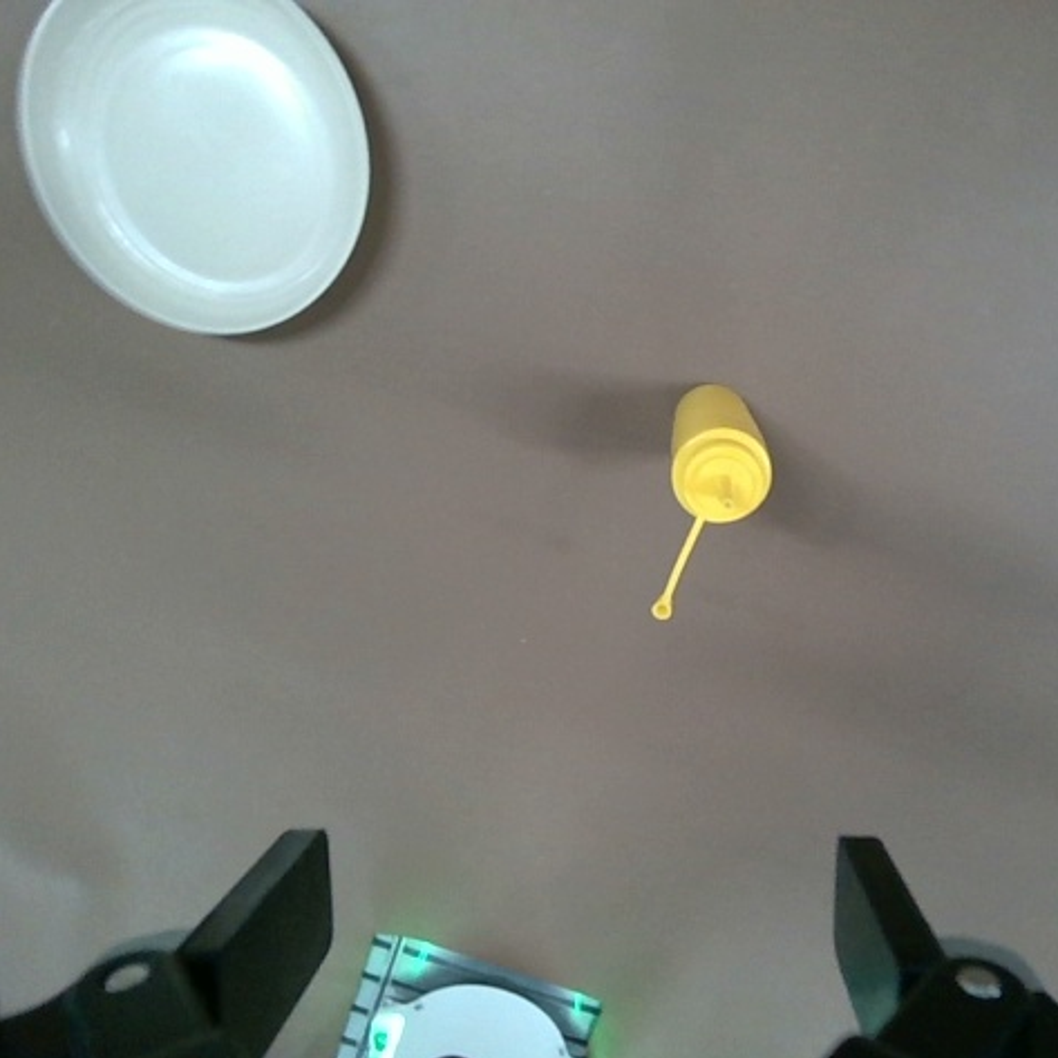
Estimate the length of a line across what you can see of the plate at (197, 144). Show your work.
Physical size ≈ 19.7 cm
Opposite edges: (25, 166), (367, 166)
Size in the image = 367 − 25 = 342 px
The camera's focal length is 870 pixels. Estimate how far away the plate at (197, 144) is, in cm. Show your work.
Depth = focal length × physical size / size in the image = 870 × 19.7 / 342 = 50.1 cm
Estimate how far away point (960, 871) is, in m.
0.658
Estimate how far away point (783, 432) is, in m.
0.549
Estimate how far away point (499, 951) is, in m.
0.708
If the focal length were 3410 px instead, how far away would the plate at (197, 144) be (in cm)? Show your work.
Depth = focal length × physical size / size in the image = 3410 × 19.7 / 342 = 196.4 cm
